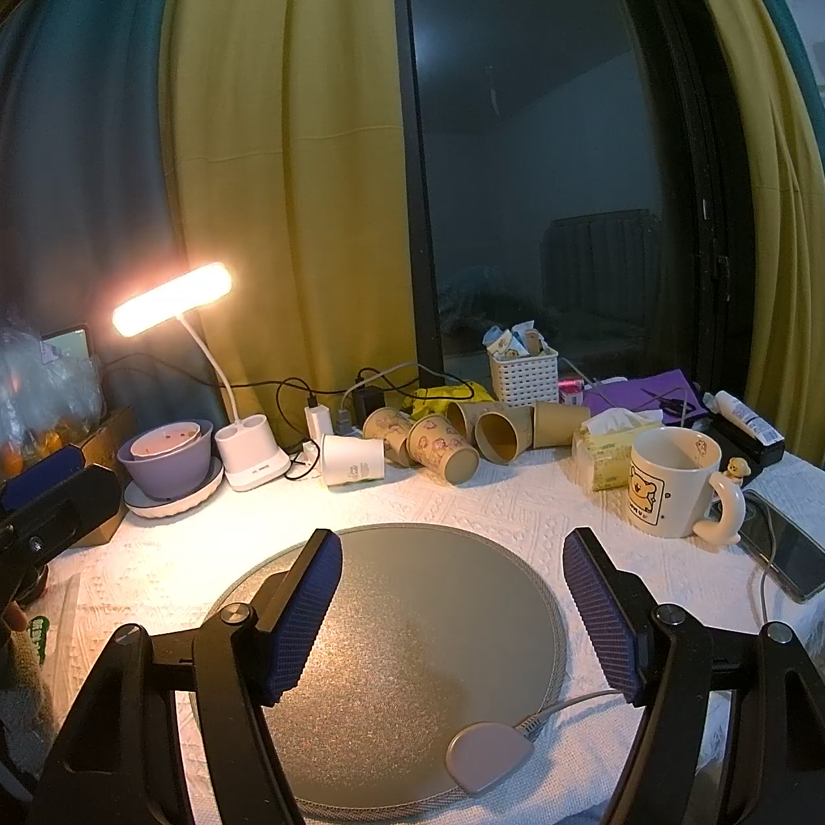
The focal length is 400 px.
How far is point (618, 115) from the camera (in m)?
0.775
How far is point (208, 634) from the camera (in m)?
0.063
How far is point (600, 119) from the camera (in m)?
0.771
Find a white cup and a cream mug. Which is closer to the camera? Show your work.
White cup: at (346, 457), depth ≈ 51.5 cm
Cream mug: at (673, 475), depth ≈ 33.5 cm
Comparison: 33.5 < 51.5
Answer: cream mug
